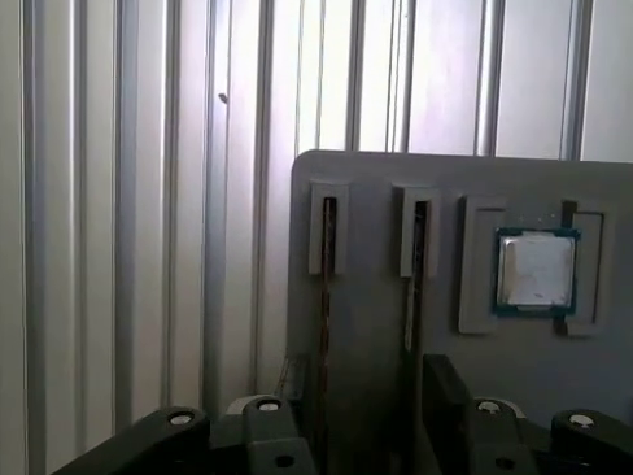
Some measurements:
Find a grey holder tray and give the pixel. (615, 178)
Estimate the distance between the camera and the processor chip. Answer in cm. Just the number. 21
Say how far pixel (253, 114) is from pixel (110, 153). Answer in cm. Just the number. 6
